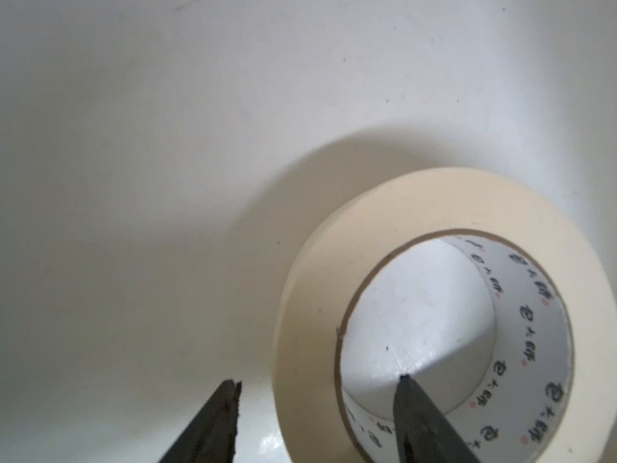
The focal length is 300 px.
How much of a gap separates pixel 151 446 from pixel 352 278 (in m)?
0.107

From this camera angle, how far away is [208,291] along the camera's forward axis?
0.408 ft

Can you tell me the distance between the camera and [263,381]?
12.6cm

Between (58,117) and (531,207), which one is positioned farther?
(58,117)

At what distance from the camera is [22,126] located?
12.0cm

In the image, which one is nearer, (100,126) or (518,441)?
(518,441)

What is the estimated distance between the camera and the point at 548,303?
10.0 cm

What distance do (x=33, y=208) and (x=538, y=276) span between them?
0.186 metres

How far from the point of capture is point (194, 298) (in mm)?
124

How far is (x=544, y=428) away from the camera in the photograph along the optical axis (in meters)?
0.097

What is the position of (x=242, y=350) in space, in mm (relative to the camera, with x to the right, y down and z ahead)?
(-27, 46, 126)

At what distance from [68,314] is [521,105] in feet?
0.663

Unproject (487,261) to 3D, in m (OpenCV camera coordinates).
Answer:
(0.072, 0.011, 0.117)

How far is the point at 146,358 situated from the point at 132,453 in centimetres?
3.6

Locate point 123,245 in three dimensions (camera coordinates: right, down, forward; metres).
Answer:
(-0.073, 0.005, 0.123)

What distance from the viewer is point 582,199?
0.121 meters

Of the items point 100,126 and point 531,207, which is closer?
point 531,207

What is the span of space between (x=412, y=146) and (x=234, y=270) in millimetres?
89

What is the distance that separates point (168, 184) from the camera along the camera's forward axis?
0.403ft

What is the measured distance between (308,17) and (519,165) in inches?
4.23

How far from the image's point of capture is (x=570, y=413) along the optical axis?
0.313 feet
